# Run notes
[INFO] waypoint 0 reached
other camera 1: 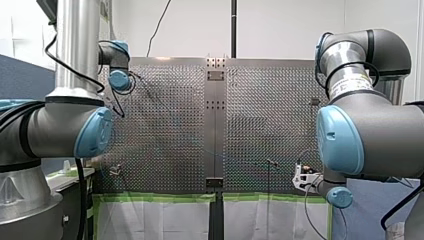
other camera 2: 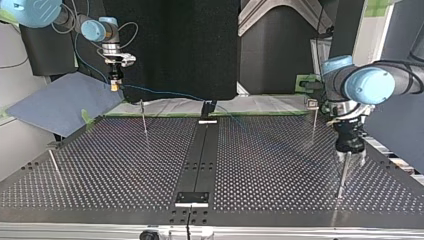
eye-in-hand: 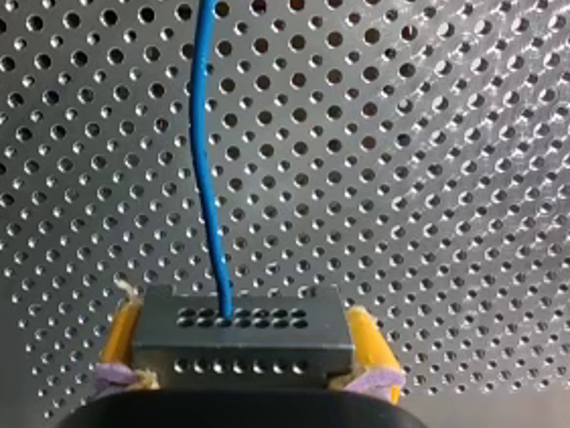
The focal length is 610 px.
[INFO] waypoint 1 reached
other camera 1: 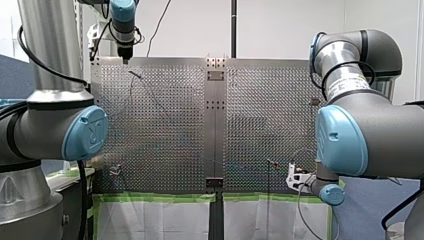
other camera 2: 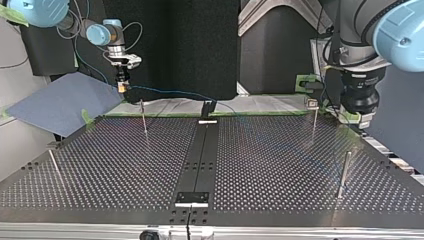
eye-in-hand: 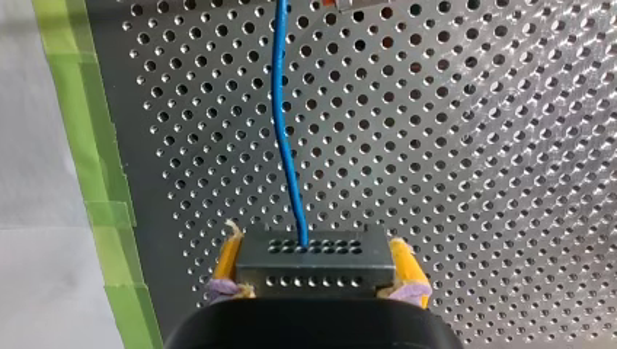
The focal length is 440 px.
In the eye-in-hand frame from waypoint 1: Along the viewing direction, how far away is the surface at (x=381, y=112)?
About 0.346 metres from the camera.
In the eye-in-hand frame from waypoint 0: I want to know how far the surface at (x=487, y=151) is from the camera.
Roughly 0.380 metres.
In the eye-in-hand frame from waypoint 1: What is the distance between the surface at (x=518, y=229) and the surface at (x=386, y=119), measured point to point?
Estimated: 0.154 metres.
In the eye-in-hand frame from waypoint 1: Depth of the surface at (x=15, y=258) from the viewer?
0.432 metres from the camera.
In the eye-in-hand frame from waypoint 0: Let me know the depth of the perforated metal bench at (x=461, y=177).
The depth is 0.382 metres.
